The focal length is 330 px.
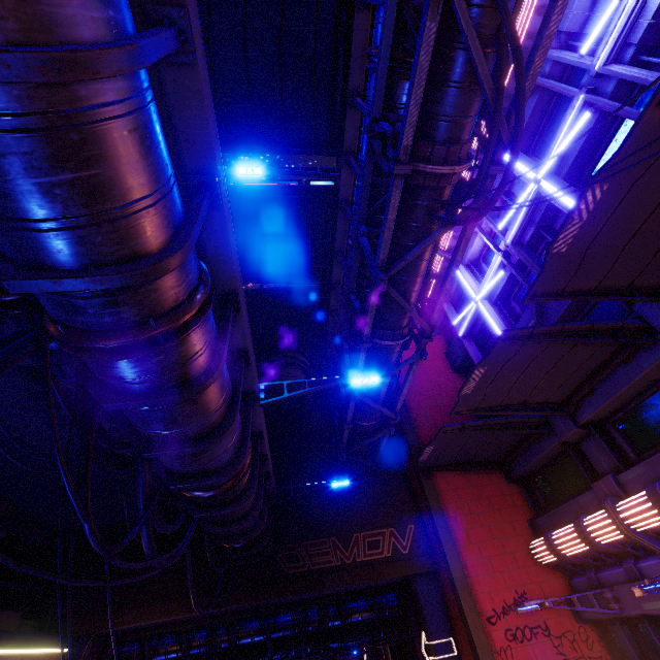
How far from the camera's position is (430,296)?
2069cm

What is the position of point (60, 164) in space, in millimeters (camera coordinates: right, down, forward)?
(-1970, -1209, 2410)

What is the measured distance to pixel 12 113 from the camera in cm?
214

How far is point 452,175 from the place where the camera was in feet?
21.7

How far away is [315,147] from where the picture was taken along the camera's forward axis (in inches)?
405

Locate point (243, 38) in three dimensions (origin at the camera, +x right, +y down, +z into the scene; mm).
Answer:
(-2177, -7366, 8344)

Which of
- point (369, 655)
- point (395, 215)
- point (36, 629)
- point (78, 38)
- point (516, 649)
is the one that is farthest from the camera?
point (369, 655)

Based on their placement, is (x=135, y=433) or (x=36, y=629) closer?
(x=135, y=433)

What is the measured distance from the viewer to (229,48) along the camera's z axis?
27.6 ft

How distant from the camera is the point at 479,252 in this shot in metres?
16.5

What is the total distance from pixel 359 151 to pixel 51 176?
30.8 ft

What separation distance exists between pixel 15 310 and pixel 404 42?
8.61m

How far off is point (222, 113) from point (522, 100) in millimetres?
8150

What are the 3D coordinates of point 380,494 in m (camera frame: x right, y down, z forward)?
(2.41, 7.94, 15.93)

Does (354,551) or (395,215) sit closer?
(395,215)

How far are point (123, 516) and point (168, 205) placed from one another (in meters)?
15.1

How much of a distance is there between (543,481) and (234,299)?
14834mm

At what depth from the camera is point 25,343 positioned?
3527 millimetres

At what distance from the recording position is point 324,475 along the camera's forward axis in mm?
16469

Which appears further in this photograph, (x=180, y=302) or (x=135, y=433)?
(x=135, y=433)

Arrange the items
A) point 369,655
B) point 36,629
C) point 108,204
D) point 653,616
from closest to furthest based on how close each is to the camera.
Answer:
1. point 108,204
2. point 653,616
3. point 36,629
4. point 369,655

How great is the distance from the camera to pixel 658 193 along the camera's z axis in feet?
19.2

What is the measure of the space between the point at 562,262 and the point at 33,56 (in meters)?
7.99
